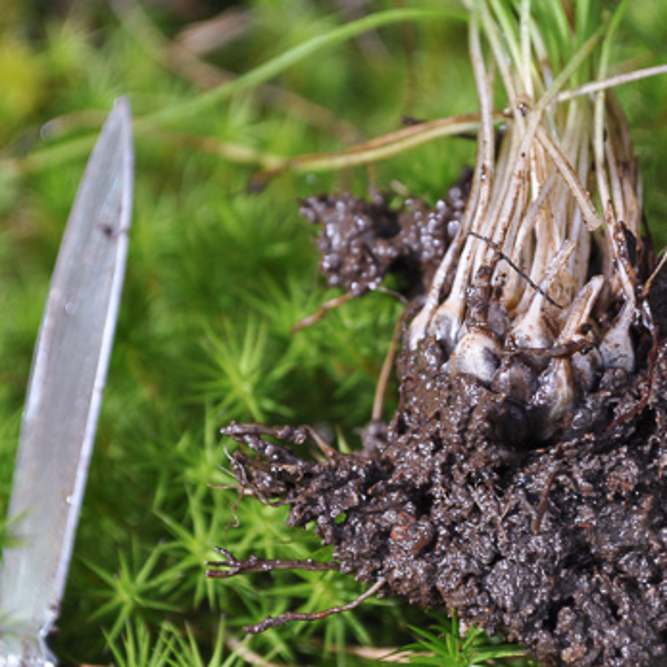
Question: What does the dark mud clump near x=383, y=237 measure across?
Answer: about 14 mm

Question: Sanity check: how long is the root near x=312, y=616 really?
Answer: about 18 mm

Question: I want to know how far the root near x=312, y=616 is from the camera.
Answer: about 161 mm

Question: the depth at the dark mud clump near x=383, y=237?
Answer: about 185 mm

